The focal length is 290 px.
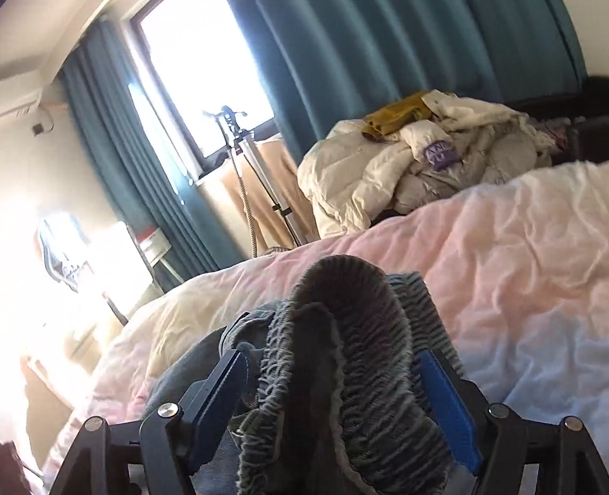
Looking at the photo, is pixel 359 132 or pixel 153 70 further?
pixel 153 70

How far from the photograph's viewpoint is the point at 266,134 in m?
1.44

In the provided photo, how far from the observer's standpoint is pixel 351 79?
114.5 cm

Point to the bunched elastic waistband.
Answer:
(348, 383)

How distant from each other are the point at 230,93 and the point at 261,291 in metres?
1.44

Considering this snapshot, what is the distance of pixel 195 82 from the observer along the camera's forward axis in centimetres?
143.7

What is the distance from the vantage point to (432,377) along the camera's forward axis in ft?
0.29

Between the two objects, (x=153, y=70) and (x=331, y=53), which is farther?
(x=153, y=70)

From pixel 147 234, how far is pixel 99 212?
480 mm

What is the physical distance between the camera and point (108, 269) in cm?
104.3

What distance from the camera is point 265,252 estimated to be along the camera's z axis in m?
1.61

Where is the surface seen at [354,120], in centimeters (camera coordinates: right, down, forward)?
(21.1, -57.4, 117.6)

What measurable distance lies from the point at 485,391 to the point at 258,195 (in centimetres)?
136.6

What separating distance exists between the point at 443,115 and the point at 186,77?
4.843 ft

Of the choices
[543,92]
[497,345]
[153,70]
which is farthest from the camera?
[153,70]

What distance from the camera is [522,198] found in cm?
32.6

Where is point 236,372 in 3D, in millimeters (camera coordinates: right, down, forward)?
(-26, 46, 96)

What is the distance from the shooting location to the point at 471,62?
964mm
